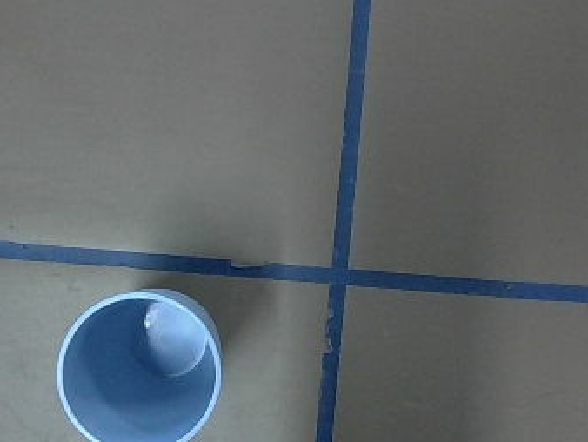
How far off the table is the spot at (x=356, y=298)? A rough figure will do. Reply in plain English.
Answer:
Measured up from the table, the spot at (x=356, y=298) is at 0mm.
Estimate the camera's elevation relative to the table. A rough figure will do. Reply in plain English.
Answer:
The camera is 485mm above the table.
